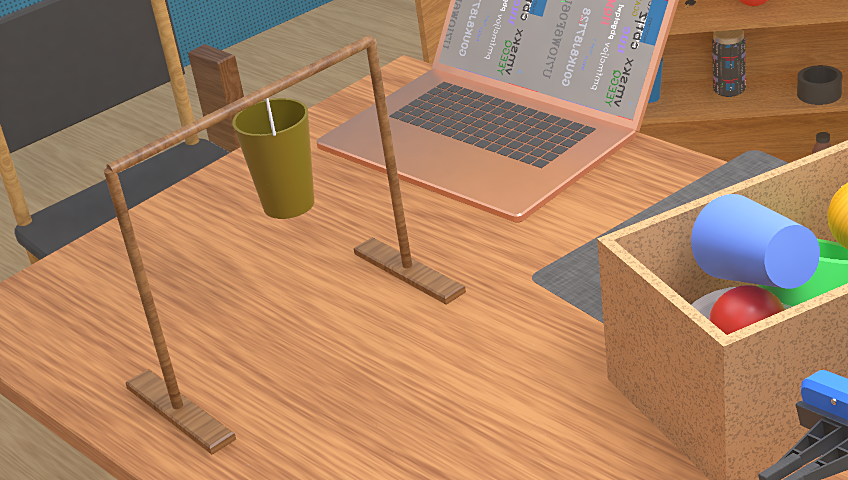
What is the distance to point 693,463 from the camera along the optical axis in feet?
4.393

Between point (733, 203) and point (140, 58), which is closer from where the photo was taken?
point (733, 203)

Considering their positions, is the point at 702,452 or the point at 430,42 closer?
the point at 702,452

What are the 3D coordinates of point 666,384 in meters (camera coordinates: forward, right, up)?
(1.334, 0.223, -0.133)

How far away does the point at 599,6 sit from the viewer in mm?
1883

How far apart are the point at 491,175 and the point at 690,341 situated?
22.67 inches

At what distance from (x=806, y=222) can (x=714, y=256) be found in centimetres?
17.8

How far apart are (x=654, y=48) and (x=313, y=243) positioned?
1.629ft

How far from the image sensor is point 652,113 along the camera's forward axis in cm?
326.2

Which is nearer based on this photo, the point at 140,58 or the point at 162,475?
the point at 162,475

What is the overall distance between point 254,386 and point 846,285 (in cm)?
61.4

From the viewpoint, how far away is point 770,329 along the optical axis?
122.2cm

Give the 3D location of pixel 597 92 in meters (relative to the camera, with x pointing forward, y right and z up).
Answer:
(1.876, 0.224, 0.190)

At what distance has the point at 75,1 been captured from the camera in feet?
8.731

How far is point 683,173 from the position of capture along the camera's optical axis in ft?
5.771

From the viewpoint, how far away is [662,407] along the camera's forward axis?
53.50 inches

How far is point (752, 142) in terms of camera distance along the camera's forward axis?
3.446m
